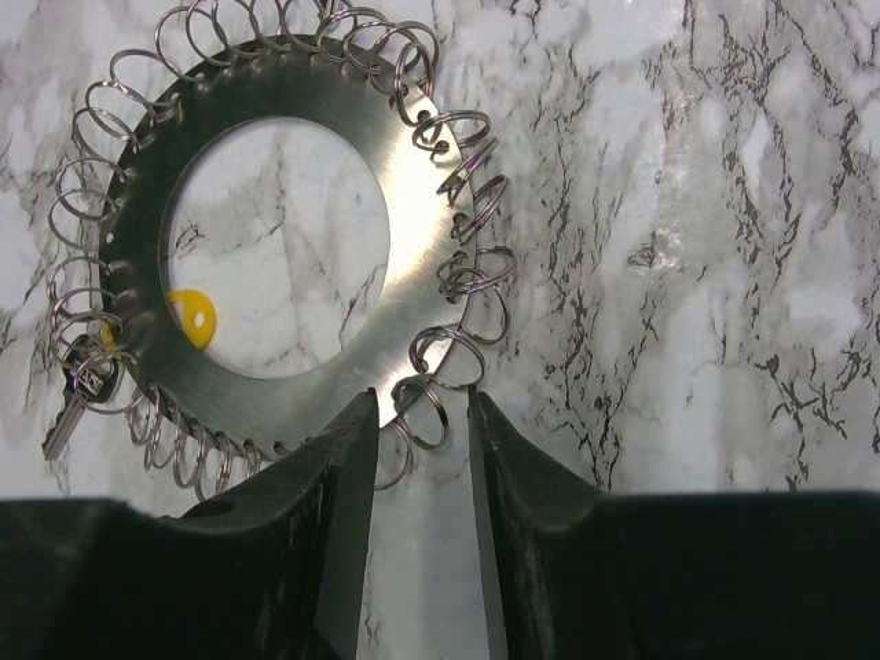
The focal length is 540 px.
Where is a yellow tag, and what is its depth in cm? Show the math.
Pixel: (194, 301)
Edges: (184, 290), (209, 342)
Span in pixels = √((209 - 184)² + (342 - 290)²) = 58 px
Actual span ≈ 2.1 cm
Depth = focal length × actual span / span in pixels = 540 × 2.1 / 58 = 19.6 cm
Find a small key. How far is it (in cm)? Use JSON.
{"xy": [96, 384], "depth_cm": 20.1}
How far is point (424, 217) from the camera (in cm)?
16.4
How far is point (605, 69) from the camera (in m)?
0.150
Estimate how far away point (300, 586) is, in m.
0.069
